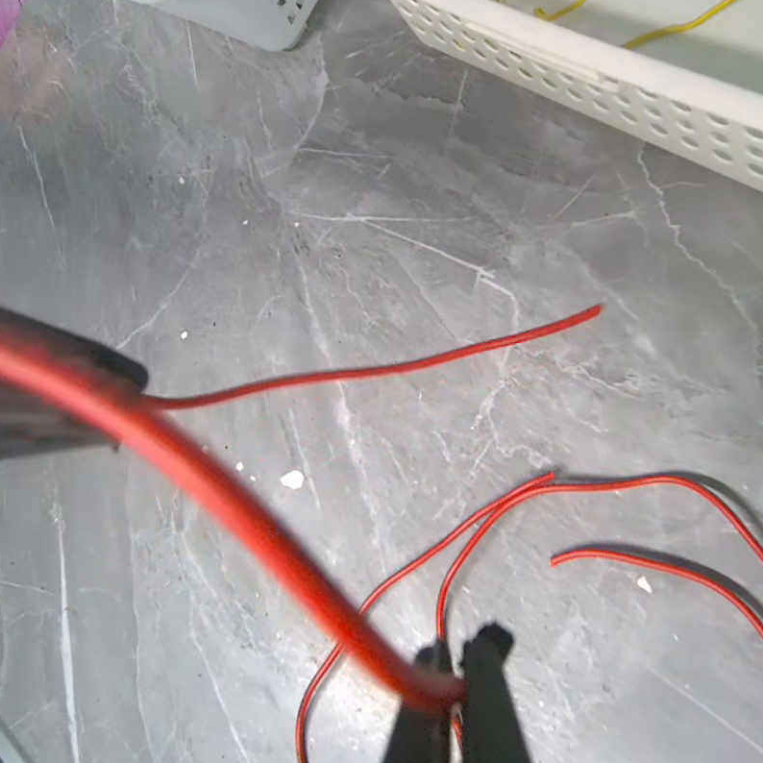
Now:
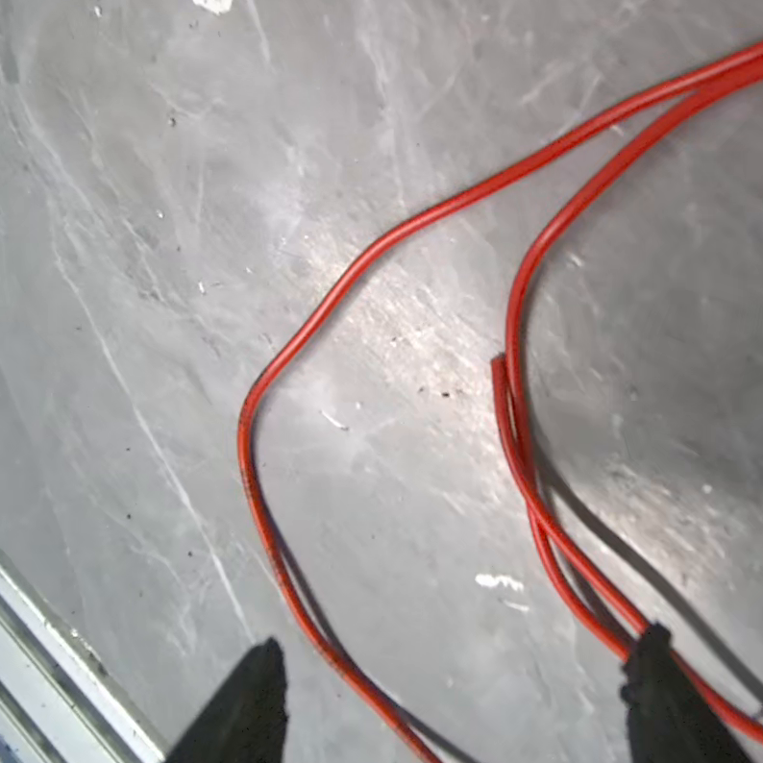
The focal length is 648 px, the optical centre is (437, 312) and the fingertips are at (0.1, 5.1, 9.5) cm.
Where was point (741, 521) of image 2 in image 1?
[559, 719]
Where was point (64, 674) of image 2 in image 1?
out of view
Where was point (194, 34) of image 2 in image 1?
[282, 499]
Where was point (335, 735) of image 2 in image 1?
out of view
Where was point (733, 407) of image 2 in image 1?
[543, 654]
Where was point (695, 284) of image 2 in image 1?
[517, 593]
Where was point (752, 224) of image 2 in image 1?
[534, 561]
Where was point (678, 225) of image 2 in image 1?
[506, 566]
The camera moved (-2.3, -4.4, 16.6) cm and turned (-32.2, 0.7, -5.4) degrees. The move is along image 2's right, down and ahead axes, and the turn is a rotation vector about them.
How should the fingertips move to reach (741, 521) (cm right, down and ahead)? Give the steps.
In image 1: (559, 719)
Lens distortion: small
With the camera's turn undone = (559, 719) rotated by (32.2, -0.7, 5.4) degrees = (515, 319)
Parallax in x = 515 − 741 = -226 px
Pixels from centre = 515 − 437 = 78 px
Depth = (focal length × move right − pixels from centre × move ahead) ÷ parallax = (648 × (-2.3) − 78 × 16.6) ÷ (-226) = (-1490.4 − 1294.8) ÷ (-226) = -2785.2 ÷ (-226) = 12.3 cm
Right of the camera ≈ 5.8 cm
Down from the camera ≈ 3.7 cm
From the fingertips = (right, down, depth) − fingertips = (5.8, 3.7, 12.3) − (0.1, 5.1, 9.5) = (5.7, -1.4, 2.8) cm
Would the fingertips close on that exact spot? no
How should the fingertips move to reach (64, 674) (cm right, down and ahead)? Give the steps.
In image 1: out of view, so can't triangulate
Depth by eye ≈ 21.9 cm
Right of the camera ≈ -12.7 cm
Down from the camera ≈ 11.5 cm
From the fingertips = (right, down, depth) − fingertips = (-12.7, 11.5, 21.9) − (0.1, 5.1, 9.5) = (-12.8, 6.4, 12.4) cm
Would the fingertips close on that exact spot? no
